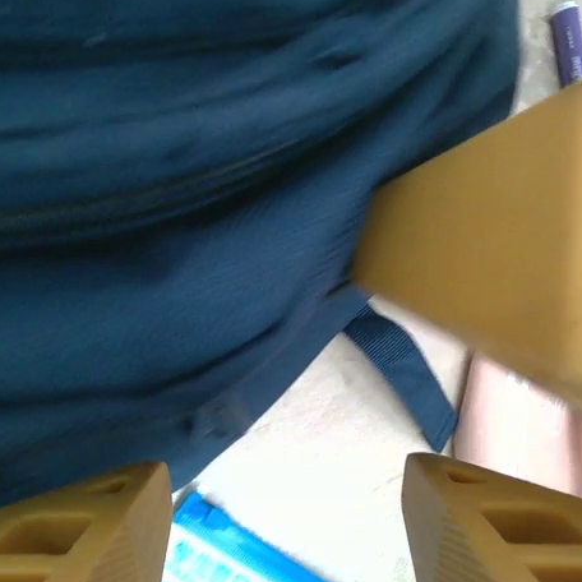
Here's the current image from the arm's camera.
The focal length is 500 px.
With view-space z negative in front of the camera, would the purple marker at (566, 24) or the blue book at (220, 564) have a z of greater magnitude? Answer the purple marker at (566, 24) or the blue book at (220, 564). The purple marker
In a swap of the purple marker at (566, 24) and the blue book at (220, 564), is the purple marker at (566, 24)'s trip across the image toward the right or left? Left
In top-left-origin pixel coordinates, would checking whether the y of the purple marker at (566, 24) exceeds the y of the blue book at (220, 564) return true? No
Seen by the camera, which item is not farther right, the purple marker at (566, 24) or the blue book at (220, 564)? The blue book
To make the blue book at (220, 564) as far from the camera as the purple marker at (566, 24), which way would the blue book at (220, 564) need to move, away from the camera or toward the camera? Away from the camera
If you crop this photo from the top edge downward, is the purple marker at (566, 24) the last of the two to be cut away, compared with the blue book at (220, 564)? No
